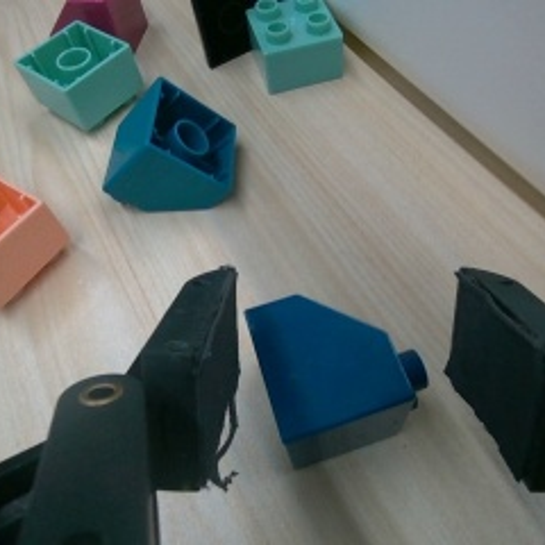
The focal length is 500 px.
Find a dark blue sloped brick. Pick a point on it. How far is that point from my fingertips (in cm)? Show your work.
Where the fingertips would meet: pixel (342, 301), depth ≈ 11.2 cm
Dark blue sloped brick: pixel (330, 378), depth ≈ 10.3 cm
Forward = object depth − fingertip depth = 10.3 − 11.2 = -0.9 cm
Right of the fingertips ≈ -0.3 cm
Down from the fingertips ≈ 1.6 cm
Distance = √(forward² + right² + down²) = √((-0.9)² + (-0.3)² + 1.6²) = 1.9 cm
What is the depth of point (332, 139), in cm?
18.3
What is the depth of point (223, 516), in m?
0.119
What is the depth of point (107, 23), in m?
0.199
